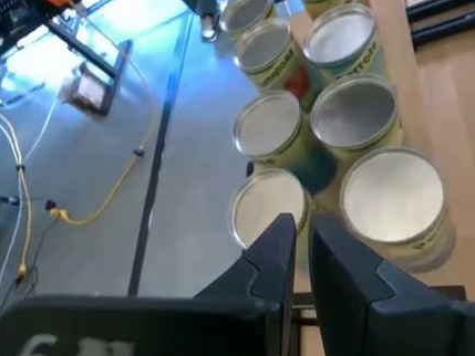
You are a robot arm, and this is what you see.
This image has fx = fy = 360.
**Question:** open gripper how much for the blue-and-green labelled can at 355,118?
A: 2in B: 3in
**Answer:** B: 3in

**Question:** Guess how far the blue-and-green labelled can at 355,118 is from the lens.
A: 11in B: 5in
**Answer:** A: 11in

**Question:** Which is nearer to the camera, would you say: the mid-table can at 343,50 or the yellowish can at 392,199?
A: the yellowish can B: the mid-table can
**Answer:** A: the yellowish can

